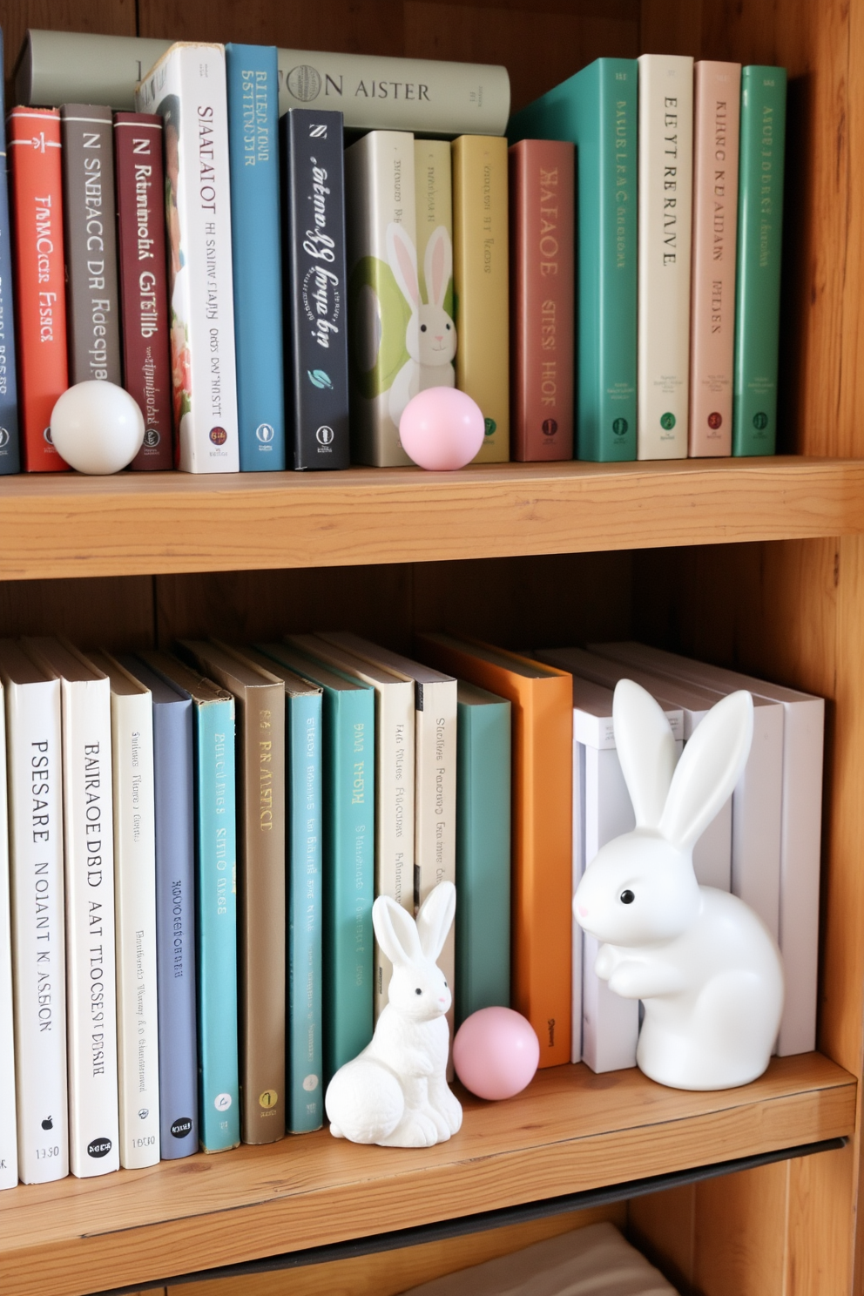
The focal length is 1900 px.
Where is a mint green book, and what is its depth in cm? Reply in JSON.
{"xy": [343, 854], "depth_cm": 89.7}
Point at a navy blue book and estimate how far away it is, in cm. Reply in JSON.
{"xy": [175, 914], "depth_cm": 86.7}
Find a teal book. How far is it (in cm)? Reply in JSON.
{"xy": [212, 901], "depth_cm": 87.0}
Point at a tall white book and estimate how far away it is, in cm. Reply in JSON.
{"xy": [85, 906], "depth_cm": 84.7}
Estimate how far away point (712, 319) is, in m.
0.95
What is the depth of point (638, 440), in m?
0.96
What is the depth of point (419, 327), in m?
0.94
